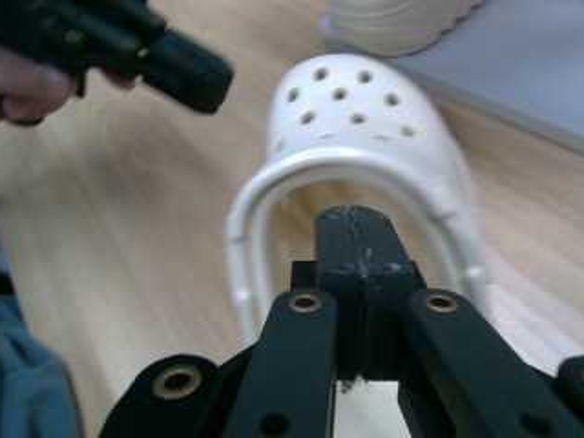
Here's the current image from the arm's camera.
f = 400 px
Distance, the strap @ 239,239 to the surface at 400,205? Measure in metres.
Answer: 0.055 metres.
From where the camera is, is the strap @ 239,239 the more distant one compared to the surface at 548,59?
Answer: No.
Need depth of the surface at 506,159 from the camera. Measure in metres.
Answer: 0.220 metres.
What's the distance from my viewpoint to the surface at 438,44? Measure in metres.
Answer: 0.271 metres.
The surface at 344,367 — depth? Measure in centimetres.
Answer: 7.8 centimetres.
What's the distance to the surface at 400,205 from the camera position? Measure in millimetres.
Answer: 116 millimetres.
